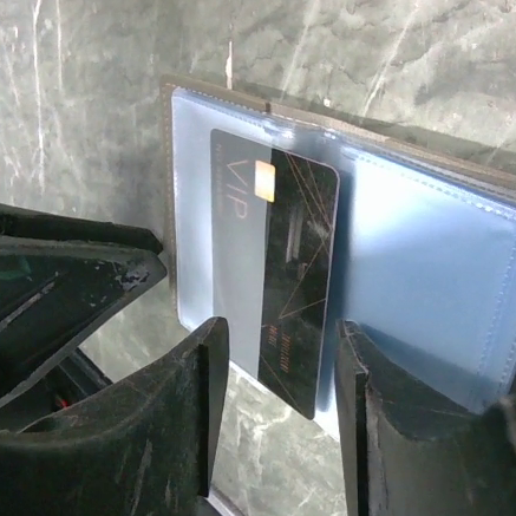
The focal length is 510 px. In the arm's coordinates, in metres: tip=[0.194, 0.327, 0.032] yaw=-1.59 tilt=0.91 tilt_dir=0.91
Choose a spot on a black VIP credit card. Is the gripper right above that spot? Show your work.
Black VIP credit card: pixel (275, 189)
Going straight down, the gripper lands at: (305, 322)
Gap right in the image ≈ -0.012 m
Gap up in the image ≈ 0.040 m
Image right, in the arm's axes = (cos(yaw), sin(yaw)) = (cos(-1.59), sin(-1.59)) = (-0.019, -1.000)
Image up, in the arm's axes = (-sin(yaw), cos(yaw)) = (1.000, -0.019)
Move = gap right · image right + gap up · image up = -0.012 · (-0.019, -1.000) + 0.040 · (1.000, -0.019) = (0.040, 0.011) m
Target = tip + move = (0.194, 0.327) + (0.040, 0.011) = (0.234, 0.338) m
Length of the move = √(0.040² + 0.011²) = 0.041 m
Lined up (within 0.02 m)? 0.041 ≥ 0.02, so no
